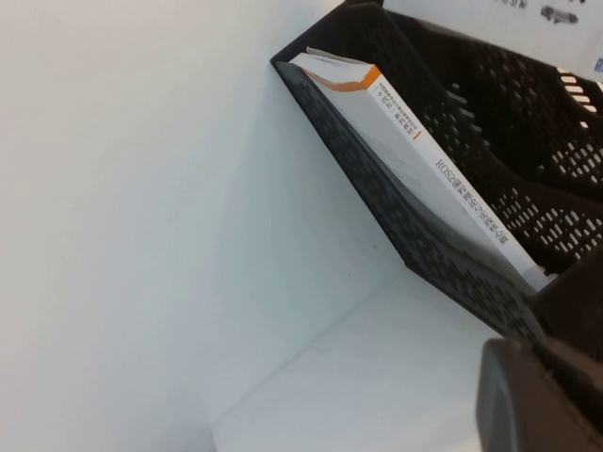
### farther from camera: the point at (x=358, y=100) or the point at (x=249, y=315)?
point at (x=249, y=315)

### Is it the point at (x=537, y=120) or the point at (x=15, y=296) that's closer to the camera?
point at (x=15, y=296)

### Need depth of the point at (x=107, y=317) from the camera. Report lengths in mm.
528

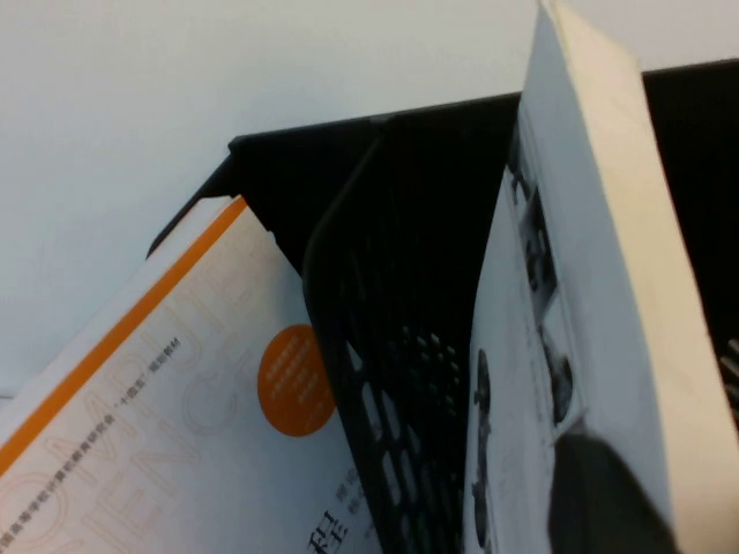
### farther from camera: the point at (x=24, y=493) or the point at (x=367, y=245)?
point at (x=367, y=245)

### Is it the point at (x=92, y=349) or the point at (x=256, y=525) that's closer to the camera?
point at (x=92, y=349)

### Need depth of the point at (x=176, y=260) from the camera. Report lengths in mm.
281

